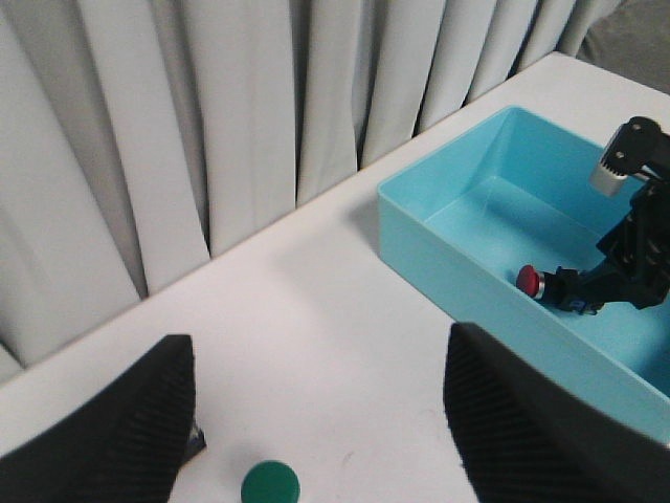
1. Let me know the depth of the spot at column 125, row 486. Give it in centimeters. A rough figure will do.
8
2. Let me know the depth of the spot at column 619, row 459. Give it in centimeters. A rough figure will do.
7
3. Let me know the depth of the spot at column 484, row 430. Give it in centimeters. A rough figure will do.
9
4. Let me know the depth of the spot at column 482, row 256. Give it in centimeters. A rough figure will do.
57
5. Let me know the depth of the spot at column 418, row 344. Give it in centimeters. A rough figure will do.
50
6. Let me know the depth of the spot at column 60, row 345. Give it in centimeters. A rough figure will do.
49
